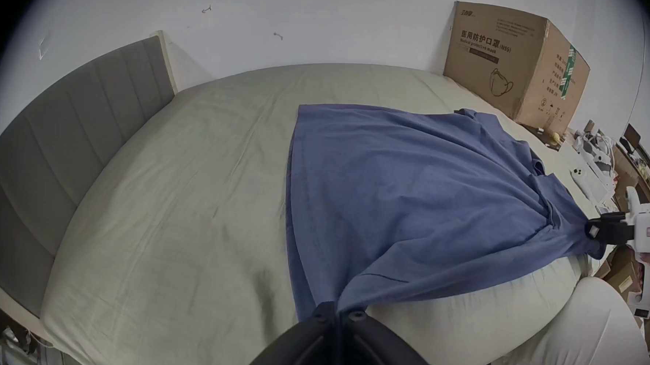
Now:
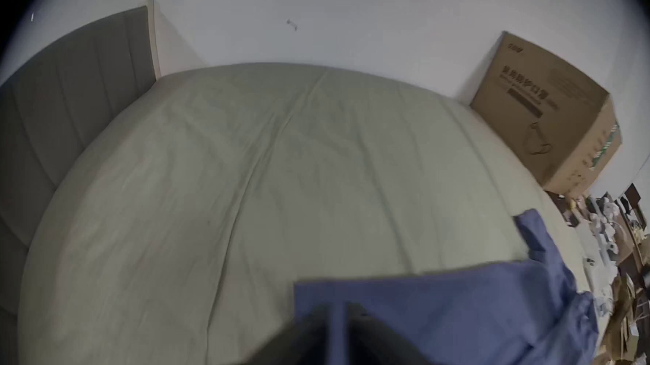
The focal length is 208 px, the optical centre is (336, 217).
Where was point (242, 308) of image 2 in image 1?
[253, 159]
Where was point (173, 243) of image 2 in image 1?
[213, 147]
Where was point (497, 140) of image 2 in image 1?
[465, 91]
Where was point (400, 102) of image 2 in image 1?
[369, 75]
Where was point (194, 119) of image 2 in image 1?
[219, 103]
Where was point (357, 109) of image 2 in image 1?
[332, 82]
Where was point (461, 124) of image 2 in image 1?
[425, 83]
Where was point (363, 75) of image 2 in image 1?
[341, 64]
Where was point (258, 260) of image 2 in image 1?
[264, 142]
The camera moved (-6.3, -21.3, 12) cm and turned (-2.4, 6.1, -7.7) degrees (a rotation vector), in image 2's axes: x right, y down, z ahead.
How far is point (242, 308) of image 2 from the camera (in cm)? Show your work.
In image 1: (253, 159)
Lens distortion: too large to triangulate
Depth: about 17.4 cm
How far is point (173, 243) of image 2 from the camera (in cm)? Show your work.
In image 1: (213, 147)
Lens distortion: too large to triangulate
Depth: about 19.2 cm
